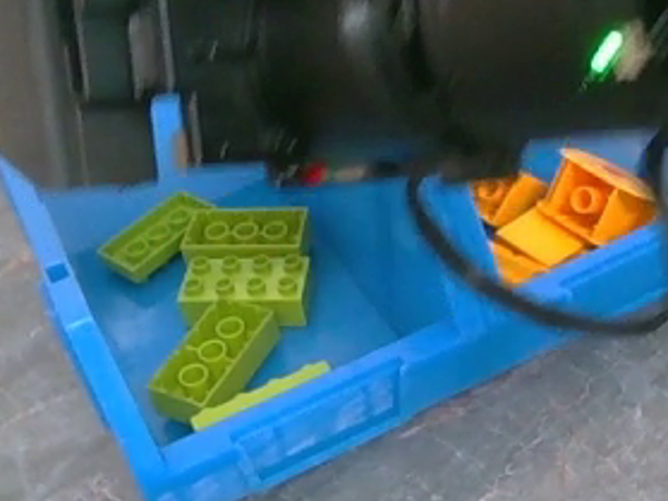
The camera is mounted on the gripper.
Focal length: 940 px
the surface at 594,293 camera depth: 40.8 cm.
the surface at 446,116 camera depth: 19.7 cm.
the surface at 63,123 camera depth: 22.8 cm.
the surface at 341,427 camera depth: 38.1 cm.
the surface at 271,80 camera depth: 22.4 cm.
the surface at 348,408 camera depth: 37.7 cm.
